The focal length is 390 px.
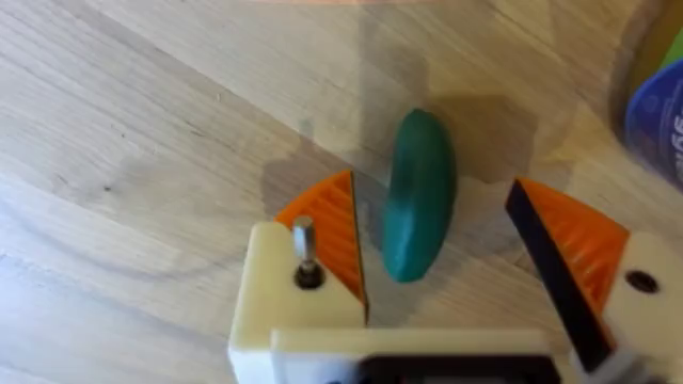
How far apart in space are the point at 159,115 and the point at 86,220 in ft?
0.226

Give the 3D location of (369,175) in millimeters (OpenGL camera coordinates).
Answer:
(16, 11, -202)

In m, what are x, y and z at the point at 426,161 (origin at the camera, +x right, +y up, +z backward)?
(0.039, 0.015, -0.174)

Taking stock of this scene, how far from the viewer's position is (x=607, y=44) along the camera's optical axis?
18.7 centimetres

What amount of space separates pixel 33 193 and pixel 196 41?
112 millimetres

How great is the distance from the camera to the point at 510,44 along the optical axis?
7.22 inches

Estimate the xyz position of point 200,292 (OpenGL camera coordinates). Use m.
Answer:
(-0.078, -0.055, -0.219)

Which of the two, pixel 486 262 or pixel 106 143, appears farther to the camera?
pixel 486 262

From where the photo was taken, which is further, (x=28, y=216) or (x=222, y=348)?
(x=222, y=348)

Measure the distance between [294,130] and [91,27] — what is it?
97 mm

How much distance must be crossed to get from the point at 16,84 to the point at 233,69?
0.314 ft

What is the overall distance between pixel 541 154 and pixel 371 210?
9.4cm

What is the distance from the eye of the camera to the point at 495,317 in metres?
0.239

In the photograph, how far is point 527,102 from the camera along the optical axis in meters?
0.194

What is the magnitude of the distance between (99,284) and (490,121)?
225 millimetres

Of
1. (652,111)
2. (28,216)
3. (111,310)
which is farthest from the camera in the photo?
(111,310)

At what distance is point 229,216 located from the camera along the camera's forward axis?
204mm

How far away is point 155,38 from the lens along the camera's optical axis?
171 mm

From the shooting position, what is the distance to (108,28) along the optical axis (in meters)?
0.168

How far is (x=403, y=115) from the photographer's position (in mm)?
192

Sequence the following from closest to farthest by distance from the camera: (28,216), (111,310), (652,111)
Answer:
(652,111)
(28,216)
(111,310)

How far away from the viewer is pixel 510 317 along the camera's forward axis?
0.796 feet
